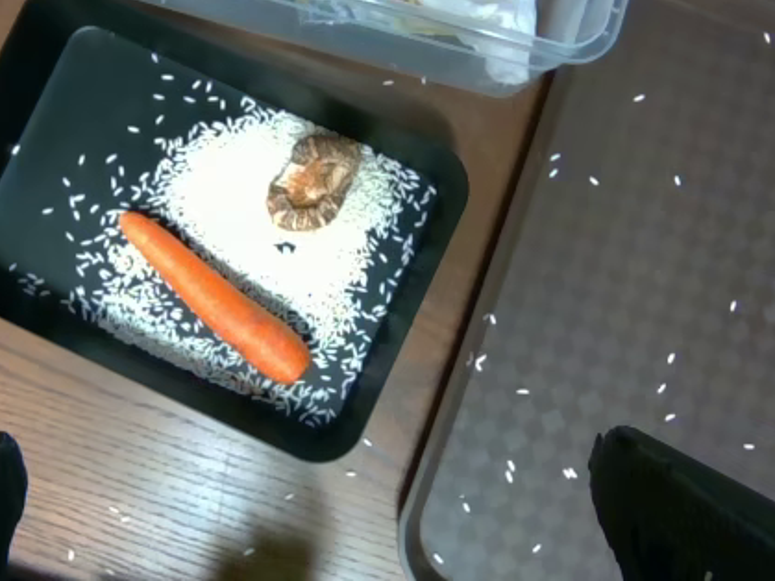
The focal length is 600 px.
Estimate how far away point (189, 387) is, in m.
0.358
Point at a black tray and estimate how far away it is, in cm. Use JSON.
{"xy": [69, 10], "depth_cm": 36.2}
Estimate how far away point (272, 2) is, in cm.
31.2
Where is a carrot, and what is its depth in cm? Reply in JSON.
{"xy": [245, 324], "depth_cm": 33.8}
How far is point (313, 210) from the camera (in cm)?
35.0
